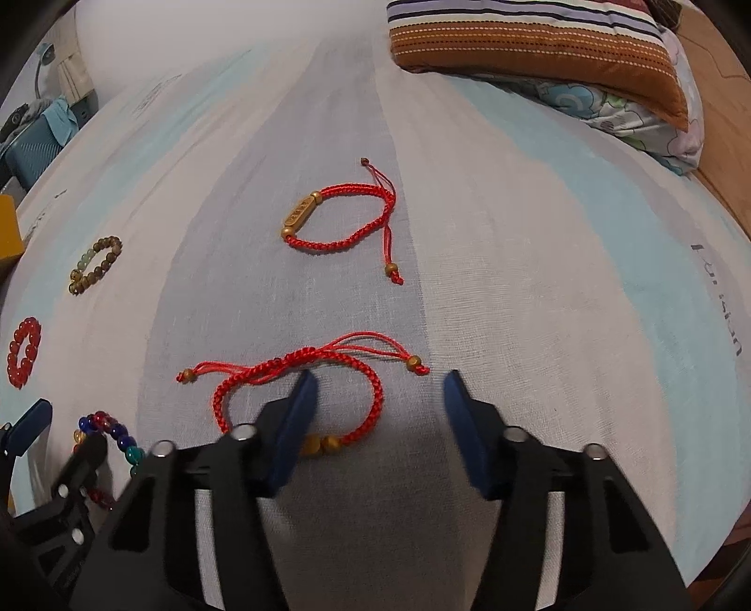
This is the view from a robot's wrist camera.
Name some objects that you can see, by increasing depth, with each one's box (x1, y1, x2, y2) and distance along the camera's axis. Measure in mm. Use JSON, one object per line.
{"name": "yellow object", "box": [300, 434, 322, 457], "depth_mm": 98}
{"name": "yellow object", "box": [321, 435, 342, 454], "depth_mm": 98}
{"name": "red braided bracelet", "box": [176, 331, 430, 455], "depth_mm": 113}

